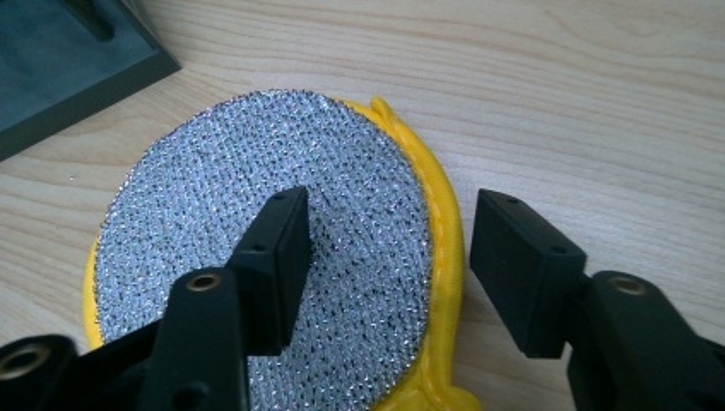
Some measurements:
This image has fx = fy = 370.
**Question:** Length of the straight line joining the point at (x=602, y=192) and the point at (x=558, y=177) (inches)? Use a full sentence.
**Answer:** The distance from the point at (x=602, y=192) to the point at (x=558, y=177) is 0.6 inches.

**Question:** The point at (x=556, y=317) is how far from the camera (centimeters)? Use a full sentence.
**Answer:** The distance from the camera to the point at (x=556, y=317) is 7.2 centimeters.

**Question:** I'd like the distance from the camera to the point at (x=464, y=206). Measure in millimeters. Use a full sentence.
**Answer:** Measured from the camera, the point at (x=464, y=206) is 130 millimeters away.

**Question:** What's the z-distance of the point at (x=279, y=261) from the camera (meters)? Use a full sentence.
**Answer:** Along the camera's viewing axis, the point at (x=279, y=261) is 0.069 meters out.

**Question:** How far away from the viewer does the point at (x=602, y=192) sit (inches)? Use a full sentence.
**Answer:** The point at (x=602, y=192) is at a depth of 4.9 inches.

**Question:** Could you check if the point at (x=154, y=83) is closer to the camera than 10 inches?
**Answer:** yes

